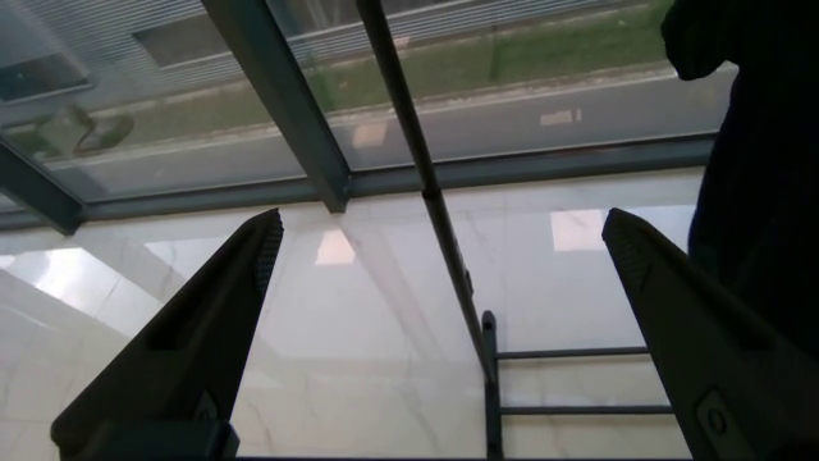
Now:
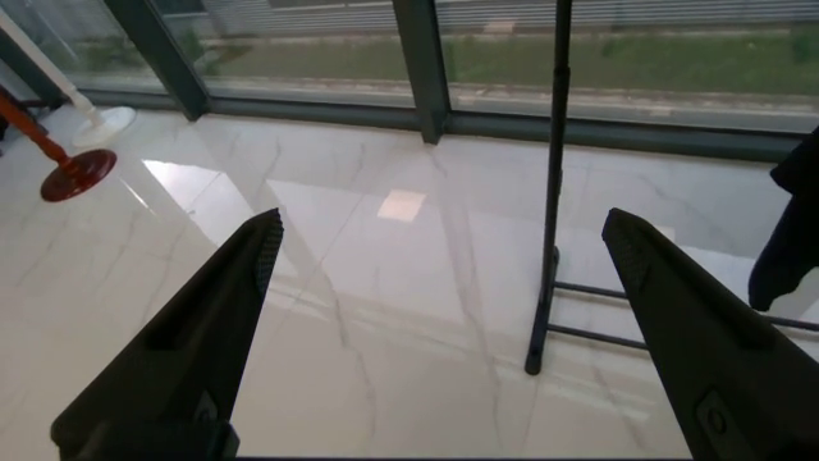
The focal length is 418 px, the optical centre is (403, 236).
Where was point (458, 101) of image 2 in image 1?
[356, 157]
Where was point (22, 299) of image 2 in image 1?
out of view
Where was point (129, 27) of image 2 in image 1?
out of view
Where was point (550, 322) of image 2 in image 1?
[503, 404]
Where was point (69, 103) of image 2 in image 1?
out of view
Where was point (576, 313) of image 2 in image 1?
[527, 384]
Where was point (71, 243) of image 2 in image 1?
out of view
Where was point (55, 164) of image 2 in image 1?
out of view
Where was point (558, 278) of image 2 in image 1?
[500, 348]
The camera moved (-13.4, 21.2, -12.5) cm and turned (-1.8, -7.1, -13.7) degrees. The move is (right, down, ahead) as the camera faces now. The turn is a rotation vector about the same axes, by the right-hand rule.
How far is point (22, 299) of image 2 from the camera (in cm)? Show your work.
In image 1: out of view, so can't triangulate
Estimated depth ≈ 166.2 cm
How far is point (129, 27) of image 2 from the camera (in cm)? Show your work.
In image 1: out of view, so can't triangulate
Estimated depth ≈ 195.2 cm
